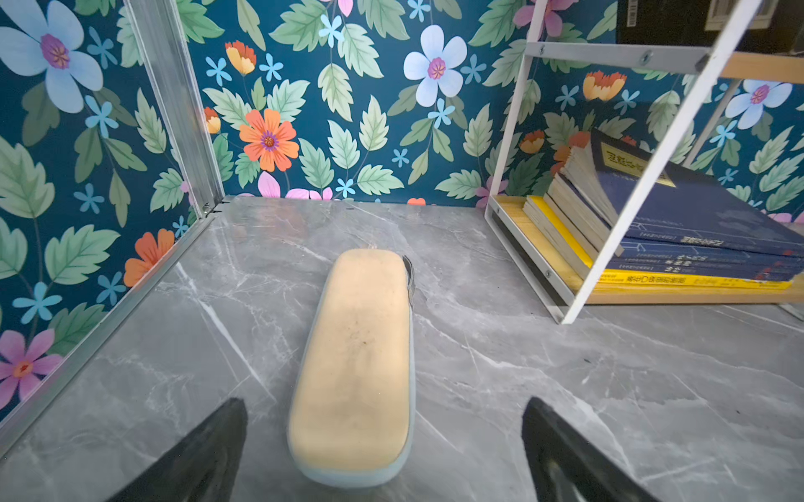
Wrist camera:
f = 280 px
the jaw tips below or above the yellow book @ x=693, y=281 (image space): below
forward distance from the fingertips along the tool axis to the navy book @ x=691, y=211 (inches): 7.9
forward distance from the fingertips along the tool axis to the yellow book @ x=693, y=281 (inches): 6.4
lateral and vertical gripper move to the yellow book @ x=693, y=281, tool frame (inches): right by 11.7 and down by 2.1
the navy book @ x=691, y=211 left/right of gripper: right
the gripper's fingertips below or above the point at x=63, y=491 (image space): above
